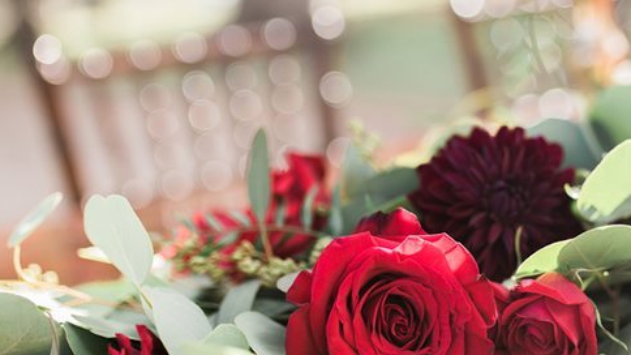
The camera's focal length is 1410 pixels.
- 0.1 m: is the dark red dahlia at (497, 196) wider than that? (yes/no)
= No.
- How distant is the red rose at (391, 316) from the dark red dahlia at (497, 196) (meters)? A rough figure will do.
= 0.10
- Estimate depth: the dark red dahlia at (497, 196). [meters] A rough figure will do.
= 0.63
